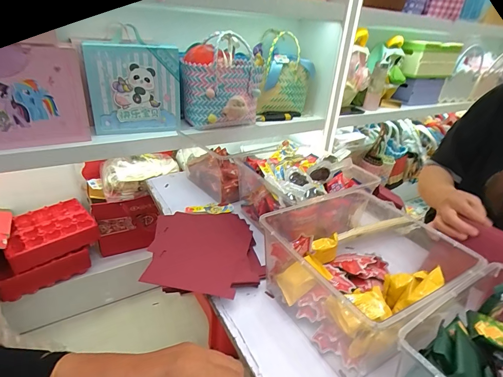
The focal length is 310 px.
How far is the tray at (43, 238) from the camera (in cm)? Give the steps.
Opposite edges: (0, 258), (96, 222)
Actual size: about 32.6 cm
Size in pixels = sqrt((96 - 0)^2 + (258 - 222)^2) = 103 px
Distance = focal length * actual size / size in pixels = 310 * 32.6 / 103 = 98.1 cm
